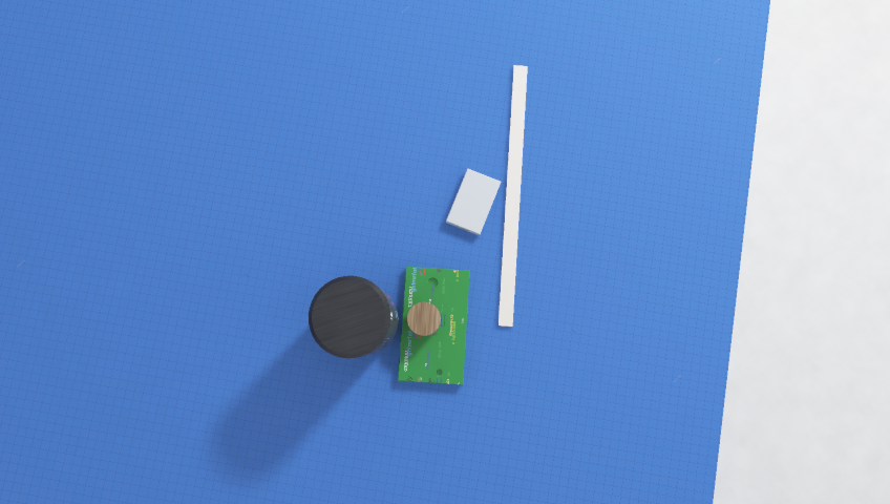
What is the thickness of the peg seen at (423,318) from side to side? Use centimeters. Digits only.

3.4

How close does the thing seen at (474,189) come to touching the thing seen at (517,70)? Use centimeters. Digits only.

0.7

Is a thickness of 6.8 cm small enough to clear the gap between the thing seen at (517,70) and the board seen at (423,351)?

no

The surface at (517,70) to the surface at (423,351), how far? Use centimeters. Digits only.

32.3

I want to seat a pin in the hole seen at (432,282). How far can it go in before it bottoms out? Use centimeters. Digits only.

0.3

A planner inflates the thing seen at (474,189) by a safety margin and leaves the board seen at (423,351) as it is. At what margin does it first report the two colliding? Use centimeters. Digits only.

4.0

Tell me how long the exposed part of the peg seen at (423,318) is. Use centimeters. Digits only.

2.5

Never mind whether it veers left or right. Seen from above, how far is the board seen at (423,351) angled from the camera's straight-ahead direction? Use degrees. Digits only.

3

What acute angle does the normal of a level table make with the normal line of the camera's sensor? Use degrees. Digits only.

8

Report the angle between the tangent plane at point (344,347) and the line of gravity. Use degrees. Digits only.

90

